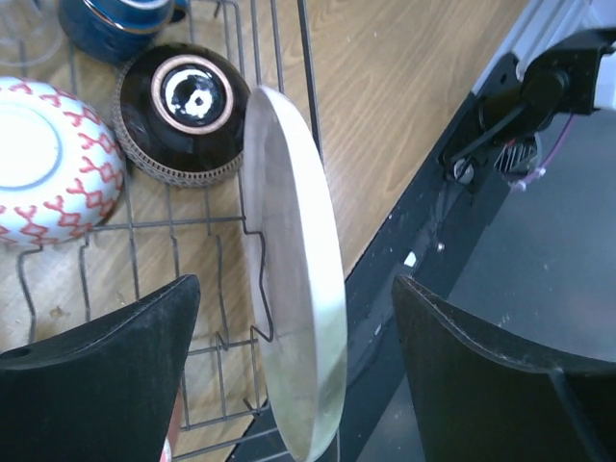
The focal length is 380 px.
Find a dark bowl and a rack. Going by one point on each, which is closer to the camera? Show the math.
Dark bowl: pixel (180, 98), depth ≈ 25.1 cm
Rack: pixel (138, 231), depth ≈ 31.8 cm
Depths: 25.1 < 31.8
Answer: dark bowl
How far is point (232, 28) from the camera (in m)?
0.35
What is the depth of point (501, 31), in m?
0.50
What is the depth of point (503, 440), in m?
0.07
